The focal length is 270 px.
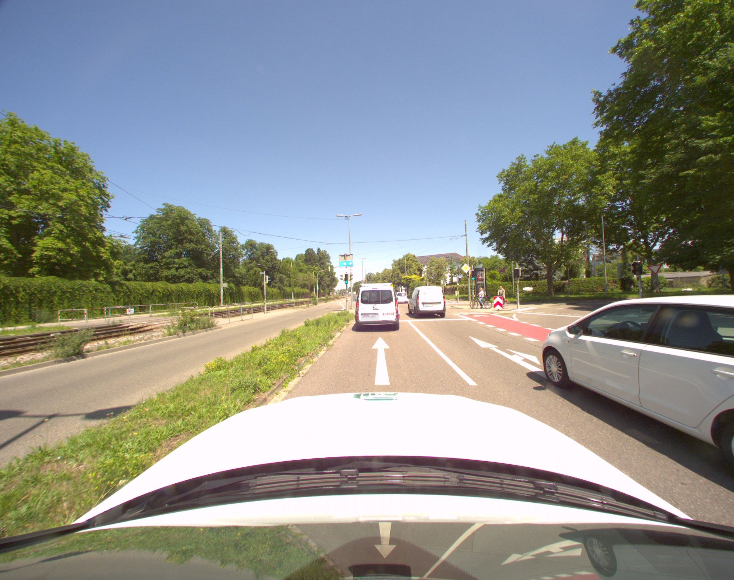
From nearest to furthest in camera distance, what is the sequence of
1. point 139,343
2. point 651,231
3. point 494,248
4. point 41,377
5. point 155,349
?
point 41,377, point 155,349, point 139,343, point 651,231, point 494,248

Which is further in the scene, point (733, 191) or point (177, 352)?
point (733, 191)

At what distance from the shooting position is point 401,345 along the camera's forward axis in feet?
25.7

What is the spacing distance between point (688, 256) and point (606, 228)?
20855 millimetres

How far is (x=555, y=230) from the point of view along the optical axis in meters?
35.7

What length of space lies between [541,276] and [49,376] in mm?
63876

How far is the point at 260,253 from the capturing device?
2432 inches

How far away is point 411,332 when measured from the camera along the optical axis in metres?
10.3

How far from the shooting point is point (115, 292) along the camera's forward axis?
22.9 metres

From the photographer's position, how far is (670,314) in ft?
9.05

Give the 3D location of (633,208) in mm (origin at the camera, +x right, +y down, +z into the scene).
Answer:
(31203, -9434, 32816)

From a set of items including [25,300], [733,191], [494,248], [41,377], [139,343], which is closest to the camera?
[41,377]

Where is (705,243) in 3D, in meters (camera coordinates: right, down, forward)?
(16.30, -2.16, 13.42)

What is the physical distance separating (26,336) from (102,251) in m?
12.2

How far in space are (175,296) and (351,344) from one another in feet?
100

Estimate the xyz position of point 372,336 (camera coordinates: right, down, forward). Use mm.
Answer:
(-2, 1638, 9426)

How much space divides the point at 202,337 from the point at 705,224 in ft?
77.5

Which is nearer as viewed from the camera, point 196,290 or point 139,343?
point 139,343

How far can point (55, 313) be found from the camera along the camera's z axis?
61.5 feet

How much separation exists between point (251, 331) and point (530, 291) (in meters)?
52.8

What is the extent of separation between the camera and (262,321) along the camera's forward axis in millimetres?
17222

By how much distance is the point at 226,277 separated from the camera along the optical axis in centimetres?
5014
